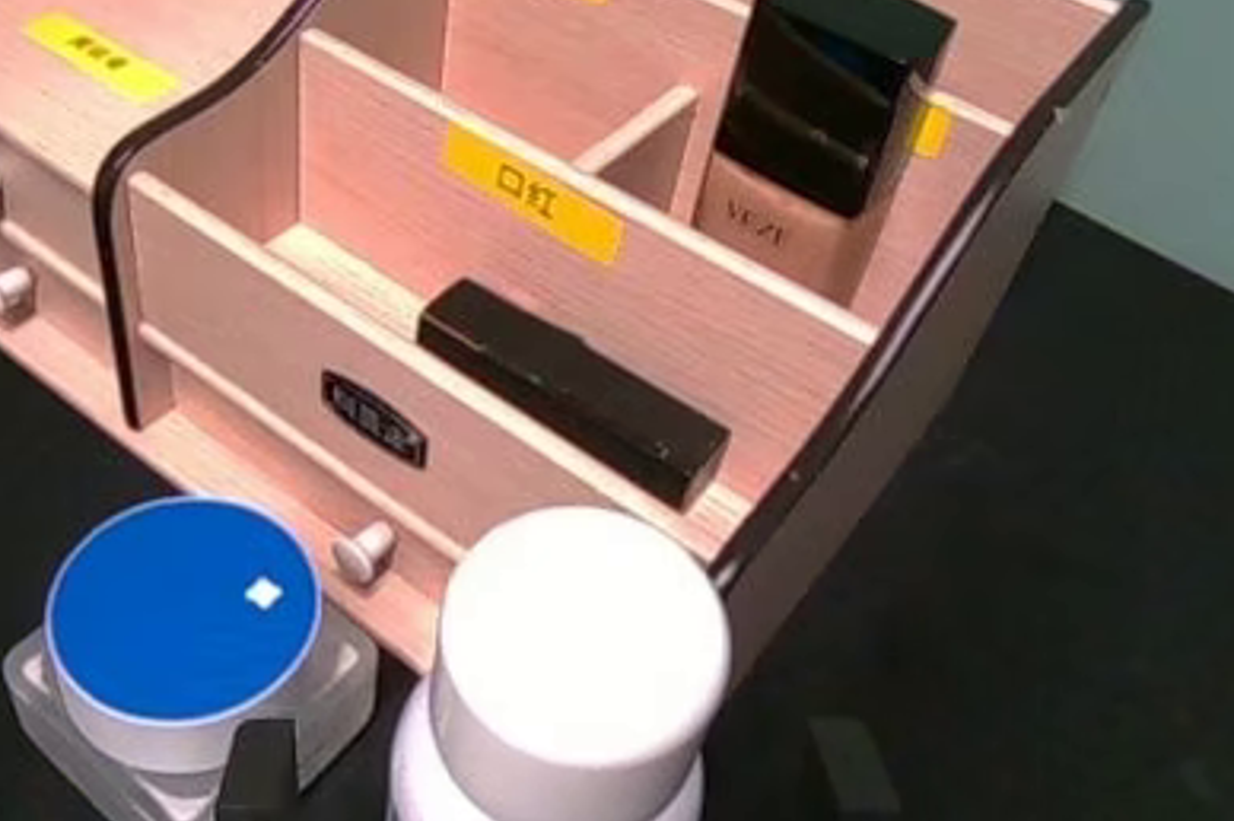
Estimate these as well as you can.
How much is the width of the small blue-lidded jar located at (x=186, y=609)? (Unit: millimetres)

52

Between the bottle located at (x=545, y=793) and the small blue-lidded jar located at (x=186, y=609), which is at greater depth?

small blue-lidded jar

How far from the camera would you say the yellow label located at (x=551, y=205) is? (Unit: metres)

0.285

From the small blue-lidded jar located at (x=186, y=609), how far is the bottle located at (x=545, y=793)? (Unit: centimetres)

12.4

